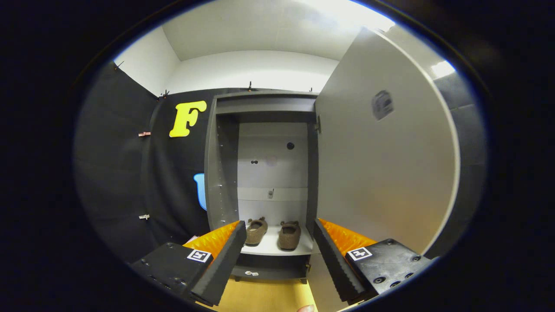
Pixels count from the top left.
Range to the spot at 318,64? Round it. 96 cm
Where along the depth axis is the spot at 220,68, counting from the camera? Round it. 82 cm
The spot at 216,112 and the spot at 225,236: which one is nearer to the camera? The spot at 225,236
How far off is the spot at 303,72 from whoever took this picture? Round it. 93 cm
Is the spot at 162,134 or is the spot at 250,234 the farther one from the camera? The spot at 162,134
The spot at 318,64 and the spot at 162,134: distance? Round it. 141 cm
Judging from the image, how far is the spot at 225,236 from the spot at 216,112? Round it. 41 cm
